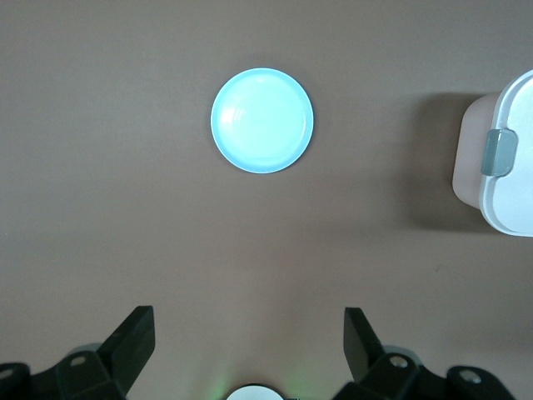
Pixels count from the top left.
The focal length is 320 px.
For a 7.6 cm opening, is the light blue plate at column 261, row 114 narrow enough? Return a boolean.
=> false
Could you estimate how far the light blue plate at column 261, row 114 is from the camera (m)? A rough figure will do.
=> 0.59 m
